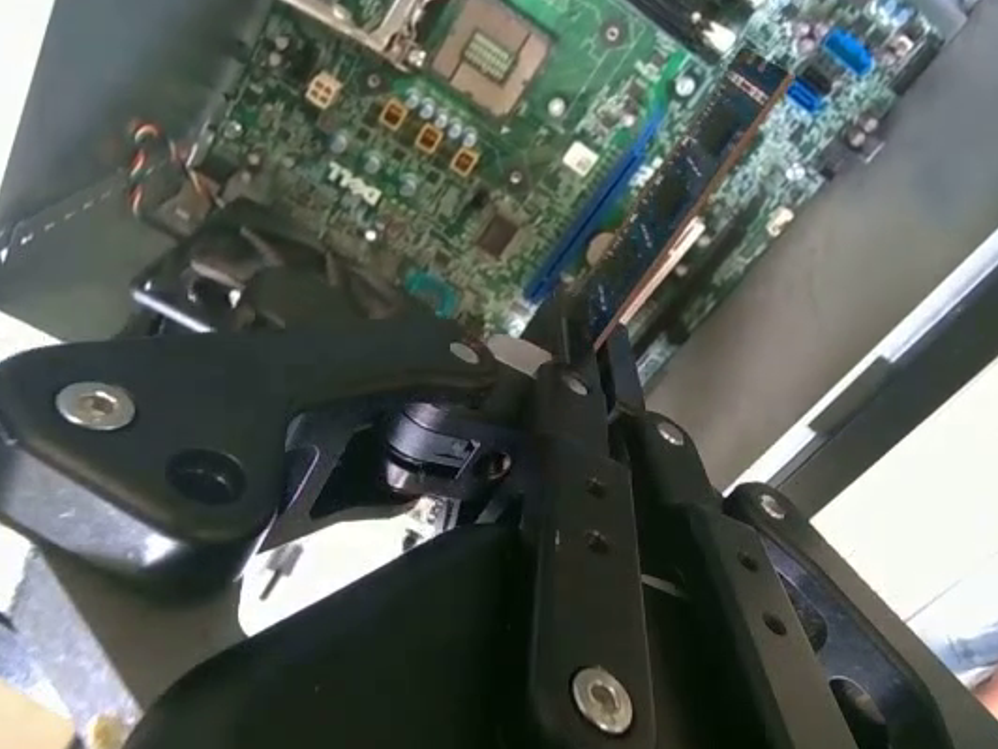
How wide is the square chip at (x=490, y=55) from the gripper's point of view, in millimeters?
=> Around 39 mm
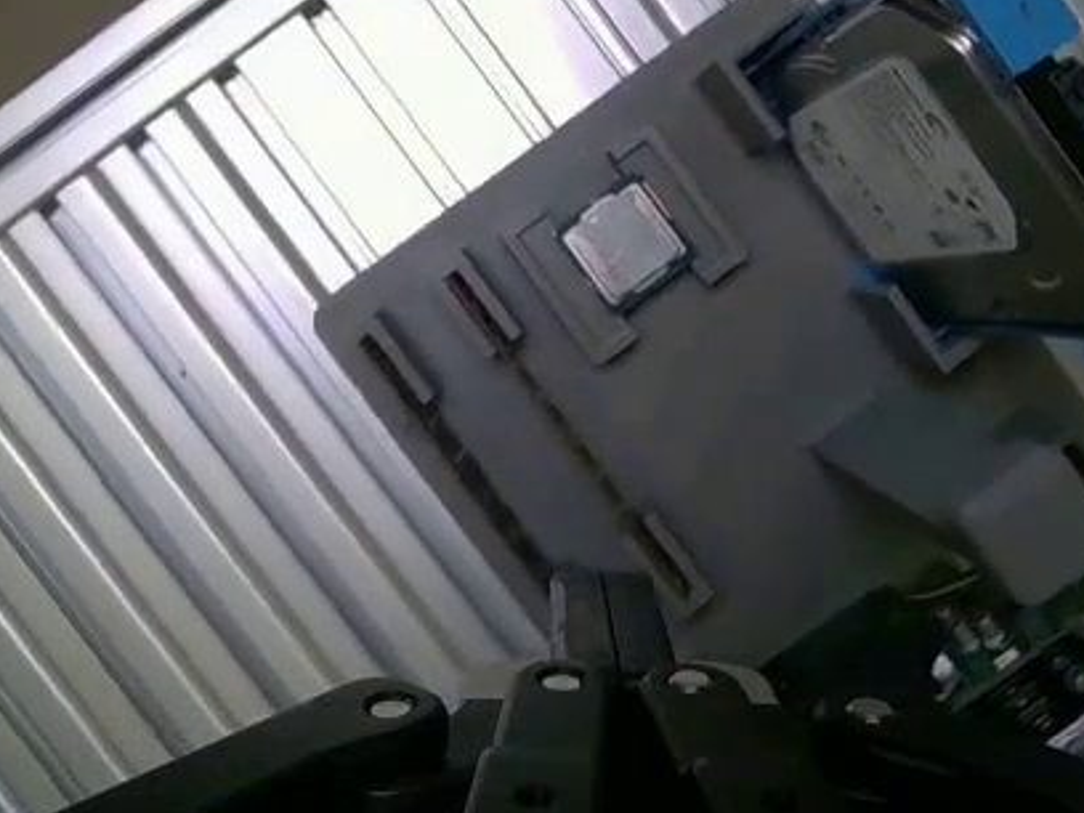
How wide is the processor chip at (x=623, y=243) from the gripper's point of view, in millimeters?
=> Around 34 mm
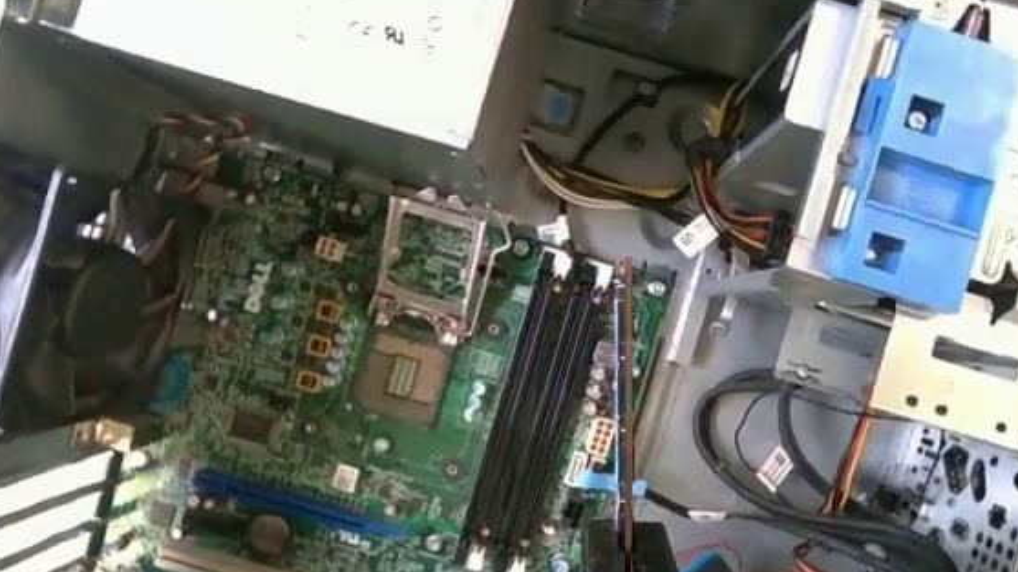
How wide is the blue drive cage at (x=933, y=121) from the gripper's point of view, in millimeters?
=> Around 43 mm
